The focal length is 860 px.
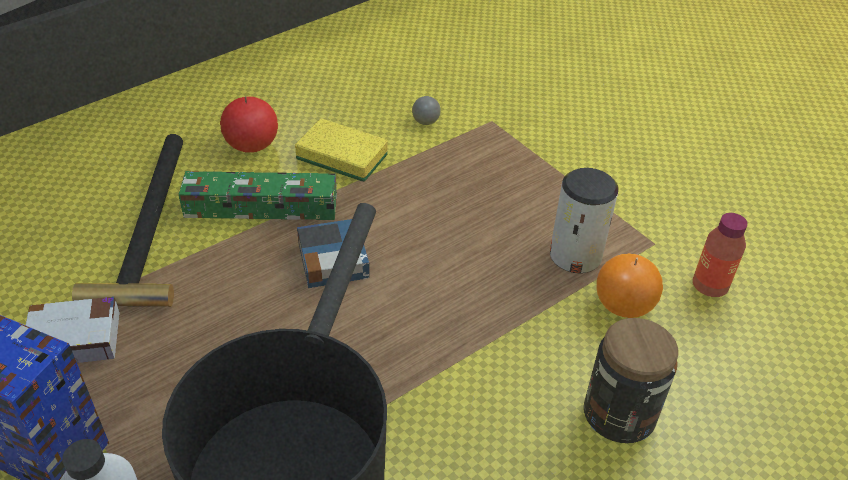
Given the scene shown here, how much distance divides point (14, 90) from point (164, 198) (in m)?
0.30

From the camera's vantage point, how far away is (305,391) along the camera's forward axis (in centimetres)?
90.7

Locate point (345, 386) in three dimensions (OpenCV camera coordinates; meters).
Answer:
(-0.080, 0.149, 0.874)

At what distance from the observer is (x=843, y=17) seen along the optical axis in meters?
1.56

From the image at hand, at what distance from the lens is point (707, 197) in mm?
1185

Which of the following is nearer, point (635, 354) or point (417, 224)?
point (635, 354)

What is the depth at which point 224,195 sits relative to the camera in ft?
3.60

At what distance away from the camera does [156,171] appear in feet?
3.79

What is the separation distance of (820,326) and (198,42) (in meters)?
0.99

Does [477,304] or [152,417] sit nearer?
[152,417]

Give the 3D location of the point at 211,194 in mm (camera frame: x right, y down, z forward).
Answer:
(-271, -58, 1098)

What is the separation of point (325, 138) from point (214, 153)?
0.16 m

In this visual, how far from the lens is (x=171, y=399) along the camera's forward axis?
782 millimetres

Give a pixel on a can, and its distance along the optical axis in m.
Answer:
(583, 219), 1.005 m

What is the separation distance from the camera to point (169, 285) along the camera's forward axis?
3.291 ft

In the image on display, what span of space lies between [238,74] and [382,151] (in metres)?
0.32

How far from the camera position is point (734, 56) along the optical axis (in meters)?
1.45
